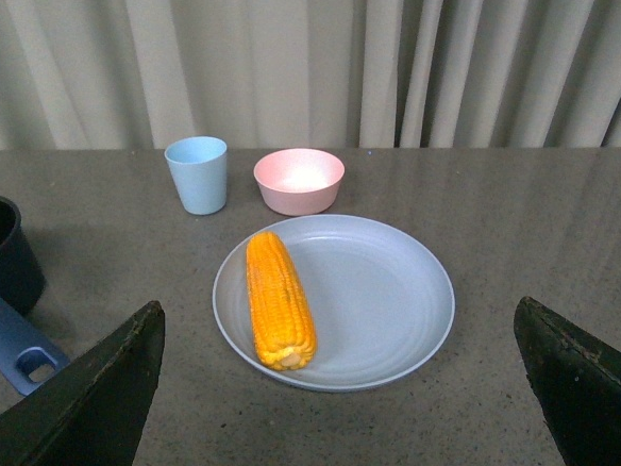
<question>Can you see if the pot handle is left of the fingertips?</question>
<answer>yes</answer>
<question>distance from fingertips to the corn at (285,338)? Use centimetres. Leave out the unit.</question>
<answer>24.3</answer>
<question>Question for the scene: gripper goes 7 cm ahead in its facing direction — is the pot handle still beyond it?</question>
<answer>yes</answer>
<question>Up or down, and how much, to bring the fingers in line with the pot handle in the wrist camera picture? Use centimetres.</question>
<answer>down by 13.7</answer>
